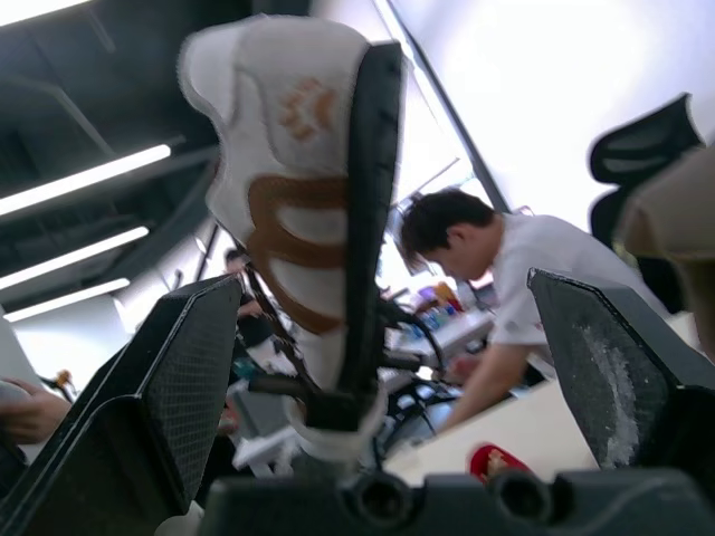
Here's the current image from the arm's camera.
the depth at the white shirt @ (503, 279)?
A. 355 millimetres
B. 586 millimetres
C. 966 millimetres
C

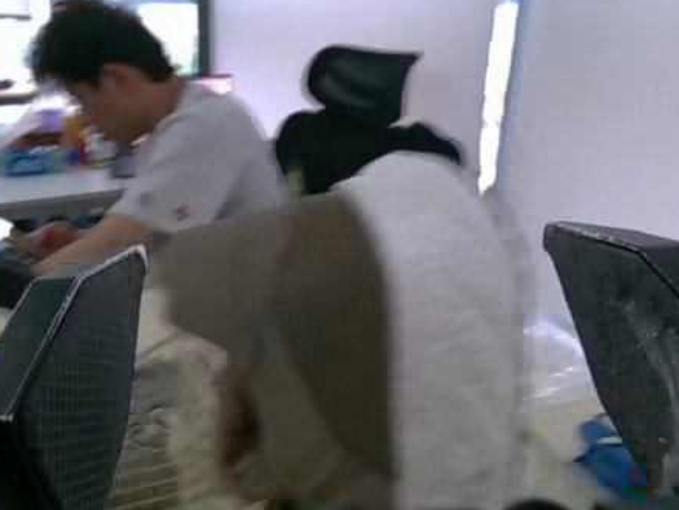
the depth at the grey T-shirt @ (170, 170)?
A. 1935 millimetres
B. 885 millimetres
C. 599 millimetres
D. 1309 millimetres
B

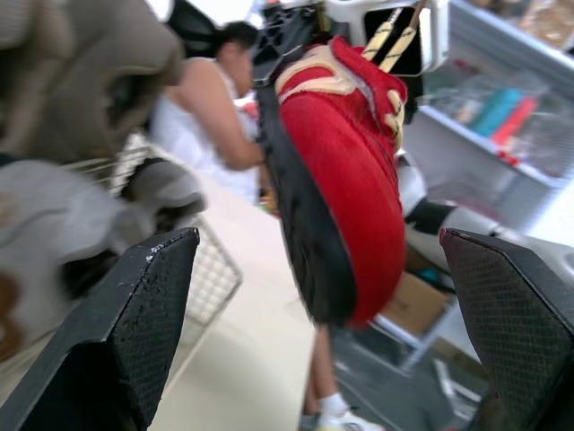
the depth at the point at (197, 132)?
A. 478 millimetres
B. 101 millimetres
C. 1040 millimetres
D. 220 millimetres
C

